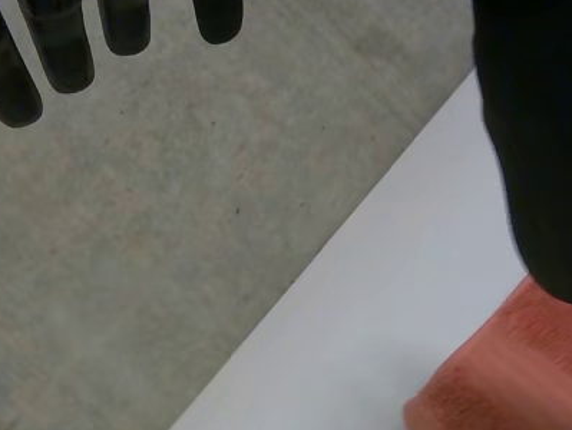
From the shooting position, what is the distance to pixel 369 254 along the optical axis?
521 mm

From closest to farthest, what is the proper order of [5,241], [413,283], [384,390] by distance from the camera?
[384,390] < [413,283] < [5,241]

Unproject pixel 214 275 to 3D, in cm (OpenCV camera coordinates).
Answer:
(-7.9, 6.7, 61.1)

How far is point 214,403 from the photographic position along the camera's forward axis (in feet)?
1.81

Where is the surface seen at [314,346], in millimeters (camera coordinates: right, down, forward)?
(23, 110, 470)

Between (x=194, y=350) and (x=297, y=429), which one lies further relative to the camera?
(x=194, y=350)

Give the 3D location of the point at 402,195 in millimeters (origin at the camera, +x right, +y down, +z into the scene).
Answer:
(111, -18, 559)

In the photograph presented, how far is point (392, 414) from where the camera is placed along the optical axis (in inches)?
12.83

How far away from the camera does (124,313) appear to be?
1.932 feet

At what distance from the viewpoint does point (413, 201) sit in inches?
20.77

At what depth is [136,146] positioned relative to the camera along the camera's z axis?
58.4 cm

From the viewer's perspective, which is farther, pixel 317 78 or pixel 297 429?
pixel 317 78

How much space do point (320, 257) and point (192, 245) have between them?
0.14m

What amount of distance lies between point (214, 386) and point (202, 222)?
0.18m

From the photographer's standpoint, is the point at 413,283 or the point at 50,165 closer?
the point at 413,283

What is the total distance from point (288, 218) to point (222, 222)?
74 millimetres

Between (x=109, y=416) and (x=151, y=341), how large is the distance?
0.09m

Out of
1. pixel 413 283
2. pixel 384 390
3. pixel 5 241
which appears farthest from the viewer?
pixel 5 241

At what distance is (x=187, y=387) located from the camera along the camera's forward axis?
609mm

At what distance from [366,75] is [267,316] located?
28.9cm

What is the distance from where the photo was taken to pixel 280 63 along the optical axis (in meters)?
0.62

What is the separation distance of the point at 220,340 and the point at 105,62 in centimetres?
32.1

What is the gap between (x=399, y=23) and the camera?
64.9cm
